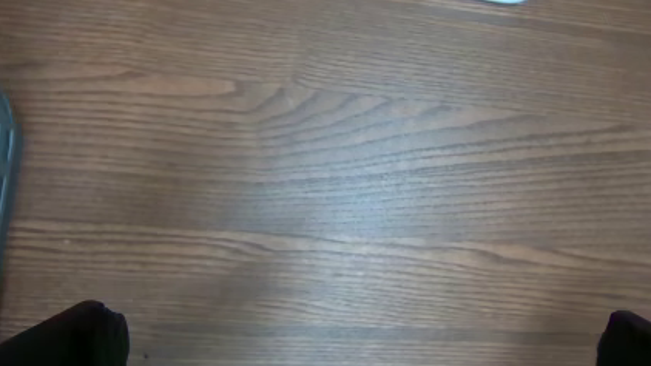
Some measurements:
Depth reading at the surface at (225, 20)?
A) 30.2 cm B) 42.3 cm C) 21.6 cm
B

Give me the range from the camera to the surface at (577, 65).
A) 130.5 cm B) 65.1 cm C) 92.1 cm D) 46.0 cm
D

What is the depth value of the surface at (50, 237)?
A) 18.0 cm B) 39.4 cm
B

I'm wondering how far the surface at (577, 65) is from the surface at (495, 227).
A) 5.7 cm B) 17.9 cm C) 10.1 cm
B

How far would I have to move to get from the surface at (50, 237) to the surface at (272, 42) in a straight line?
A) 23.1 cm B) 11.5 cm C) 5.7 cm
A

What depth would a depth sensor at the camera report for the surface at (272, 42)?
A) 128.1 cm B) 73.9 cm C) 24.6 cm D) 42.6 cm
D

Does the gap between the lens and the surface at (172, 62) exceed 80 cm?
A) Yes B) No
B

